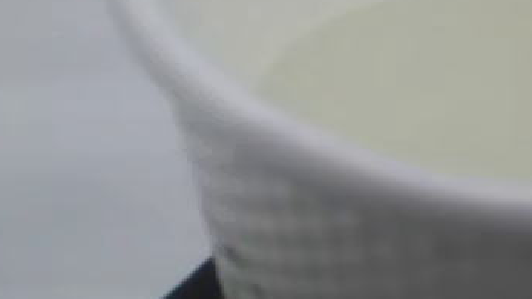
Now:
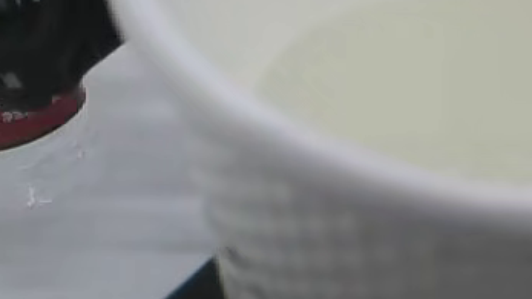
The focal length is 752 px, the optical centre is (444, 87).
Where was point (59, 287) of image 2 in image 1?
[52, 290]
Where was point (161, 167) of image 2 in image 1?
[157, 169]
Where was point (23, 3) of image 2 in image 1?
moved
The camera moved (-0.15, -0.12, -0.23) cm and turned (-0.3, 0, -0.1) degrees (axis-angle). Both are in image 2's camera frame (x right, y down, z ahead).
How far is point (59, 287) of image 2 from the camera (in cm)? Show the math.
Same point in image 1: (52, 290)
Lens distortion: small
With the camera's turn undone = (52, 290) rotated by (0.3, 0, 0.1) degrees = (52, 285)
Shift in x = 52 - 59 = -7 px, too small to triangulate
Estimated depth ≈ 30.9 cm
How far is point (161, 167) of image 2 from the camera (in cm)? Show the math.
Same point in image 1: (157, 169)
Lens distortion: small
With the camera's turn undone = (157, 169) rotated by (0.3, 0, 0.1) degrees = (157, 165)
Shift in x = 157 - 161 = -4 px, too small to triangulate
Estimated depth ≈ 36.9 cm
